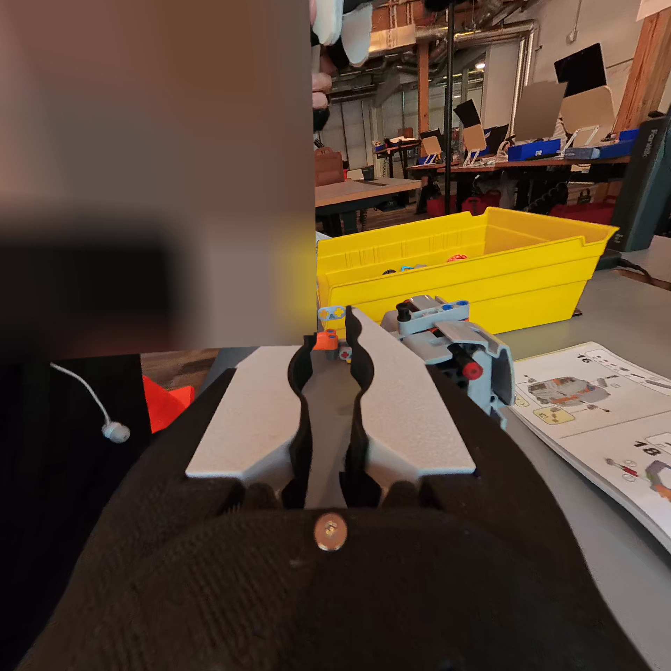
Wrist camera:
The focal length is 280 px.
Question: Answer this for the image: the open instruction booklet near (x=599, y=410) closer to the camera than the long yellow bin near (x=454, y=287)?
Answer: yes

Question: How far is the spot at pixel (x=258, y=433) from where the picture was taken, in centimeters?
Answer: approximately 7.2 cm

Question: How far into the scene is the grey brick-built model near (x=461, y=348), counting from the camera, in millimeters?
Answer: approximately 134 mm

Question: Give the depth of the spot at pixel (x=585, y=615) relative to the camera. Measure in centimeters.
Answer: approximately 4.4 cm

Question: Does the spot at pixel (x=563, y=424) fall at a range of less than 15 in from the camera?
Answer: yes

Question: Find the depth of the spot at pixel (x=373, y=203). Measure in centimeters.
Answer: approximately 146.9 cm

